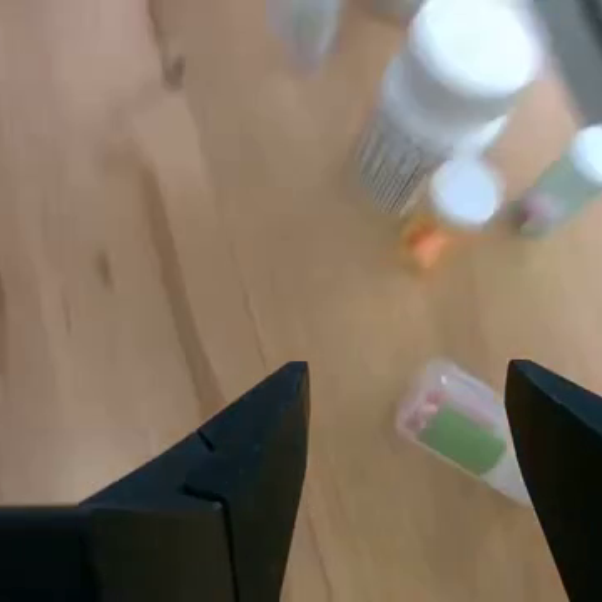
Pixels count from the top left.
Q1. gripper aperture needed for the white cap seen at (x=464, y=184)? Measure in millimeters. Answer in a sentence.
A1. The breadth of the white cap seen at (x=464, y=184) is about 26 mm.

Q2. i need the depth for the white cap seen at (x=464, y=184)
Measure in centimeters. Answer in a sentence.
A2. From the viewpoint of this photo, the white cap seen at (x=464, y=184) is 19.8 cm away.

